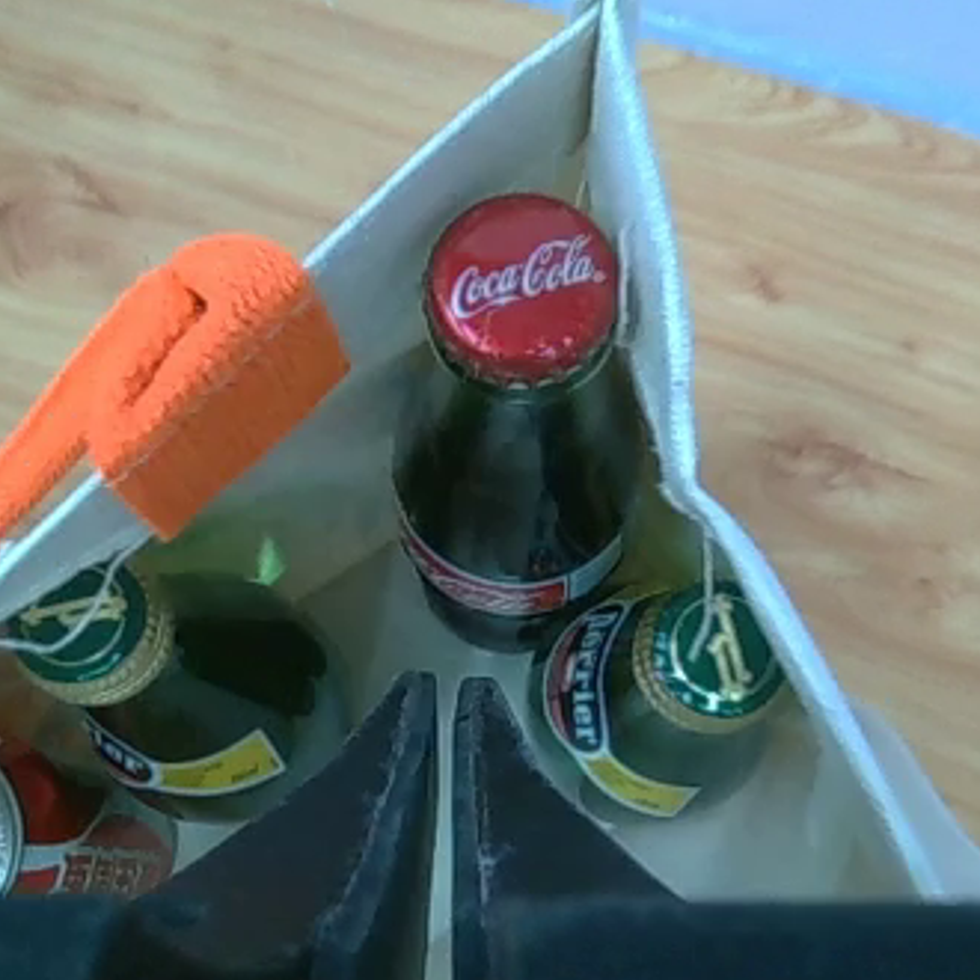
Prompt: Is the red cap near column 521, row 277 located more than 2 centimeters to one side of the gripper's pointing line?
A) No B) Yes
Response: B)

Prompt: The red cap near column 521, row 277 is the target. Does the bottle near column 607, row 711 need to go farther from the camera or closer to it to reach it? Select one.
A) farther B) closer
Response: B)

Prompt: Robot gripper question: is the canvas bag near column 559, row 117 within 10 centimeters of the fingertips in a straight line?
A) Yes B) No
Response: A)

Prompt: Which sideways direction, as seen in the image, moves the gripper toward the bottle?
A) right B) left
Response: A)

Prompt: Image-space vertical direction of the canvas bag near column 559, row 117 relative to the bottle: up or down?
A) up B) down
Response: A)

